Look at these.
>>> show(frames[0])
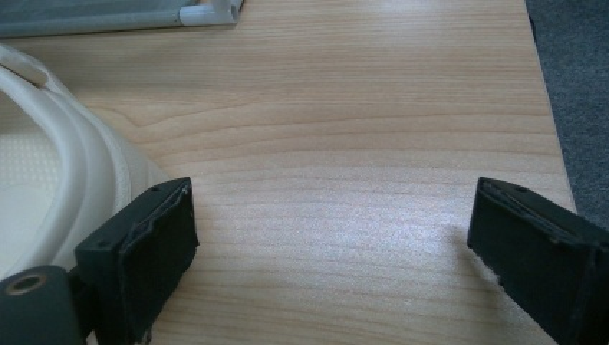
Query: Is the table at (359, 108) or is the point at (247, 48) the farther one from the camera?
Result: point at (247, 48)
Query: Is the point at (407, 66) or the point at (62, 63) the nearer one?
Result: point at (407, 66)
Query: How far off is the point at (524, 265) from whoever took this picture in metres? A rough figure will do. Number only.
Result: 0.07
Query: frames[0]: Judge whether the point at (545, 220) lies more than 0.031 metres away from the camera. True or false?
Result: true
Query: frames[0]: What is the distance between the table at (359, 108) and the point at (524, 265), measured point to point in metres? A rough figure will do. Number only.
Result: 0.09
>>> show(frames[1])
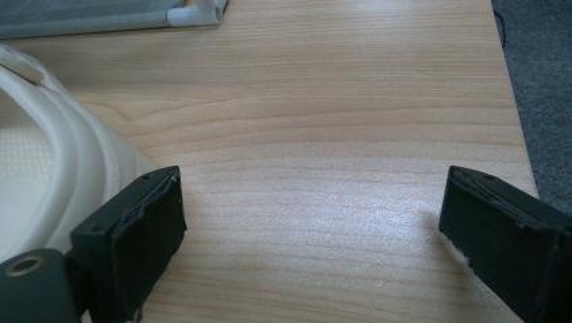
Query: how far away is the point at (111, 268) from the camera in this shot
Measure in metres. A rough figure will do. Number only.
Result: 0.06
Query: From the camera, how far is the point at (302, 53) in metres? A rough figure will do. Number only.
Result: 0.17
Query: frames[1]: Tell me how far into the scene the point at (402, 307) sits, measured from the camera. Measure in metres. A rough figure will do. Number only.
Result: 0.10
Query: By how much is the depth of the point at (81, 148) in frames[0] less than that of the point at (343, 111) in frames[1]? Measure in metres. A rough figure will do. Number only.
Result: 0.05
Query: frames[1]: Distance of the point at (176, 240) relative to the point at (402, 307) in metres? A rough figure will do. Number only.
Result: 0.08
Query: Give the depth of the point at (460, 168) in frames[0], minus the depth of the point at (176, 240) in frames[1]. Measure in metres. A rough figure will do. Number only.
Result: 0.03
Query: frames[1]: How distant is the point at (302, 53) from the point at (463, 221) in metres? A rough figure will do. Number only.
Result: 0.12
